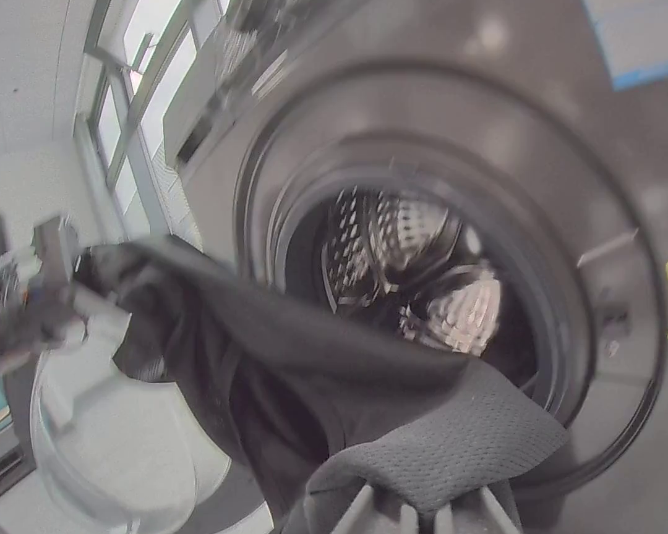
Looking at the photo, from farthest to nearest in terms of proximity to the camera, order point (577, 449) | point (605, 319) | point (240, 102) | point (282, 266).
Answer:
point (282, 266), point (240, 102), point (577, 449), point (605, 319)

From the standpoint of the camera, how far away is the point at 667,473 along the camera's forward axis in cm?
13.8

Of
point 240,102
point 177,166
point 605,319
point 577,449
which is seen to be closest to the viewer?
point 605,319

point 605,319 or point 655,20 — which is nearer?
point 655,20

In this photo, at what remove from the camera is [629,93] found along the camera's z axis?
0.103 m

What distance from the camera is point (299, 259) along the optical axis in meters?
0.381

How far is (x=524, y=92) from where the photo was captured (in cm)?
14.3

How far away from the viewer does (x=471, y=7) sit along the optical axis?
141 millimetres

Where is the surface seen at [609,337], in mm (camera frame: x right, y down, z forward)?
(177, 48, 157)

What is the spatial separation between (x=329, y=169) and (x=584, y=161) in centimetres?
19.6

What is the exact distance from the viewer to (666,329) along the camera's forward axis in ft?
0.407

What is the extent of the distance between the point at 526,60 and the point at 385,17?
9.8 cm

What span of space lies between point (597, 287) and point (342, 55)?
9.38 inches

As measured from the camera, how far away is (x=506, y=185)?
0.177m

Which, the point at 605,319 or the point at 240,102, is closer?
the point at 605,319

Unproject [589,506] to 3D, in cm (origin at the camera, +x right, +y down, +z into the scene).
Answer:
(23.4, 24.3, 20.1)

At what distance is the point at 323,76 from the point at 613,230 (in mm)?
231

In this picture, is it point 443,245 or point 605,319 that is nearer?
point 605,319

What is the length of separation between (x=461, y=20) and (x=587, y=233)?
0.150m

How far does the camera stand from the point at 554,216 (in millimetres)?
162

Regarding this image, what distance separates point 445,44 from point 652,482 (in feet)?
1.242

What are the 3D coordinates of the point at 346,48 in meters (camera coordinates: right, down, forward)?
(0.002, -0.157, 0.207)

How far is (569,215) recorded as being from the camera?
0.154 meters
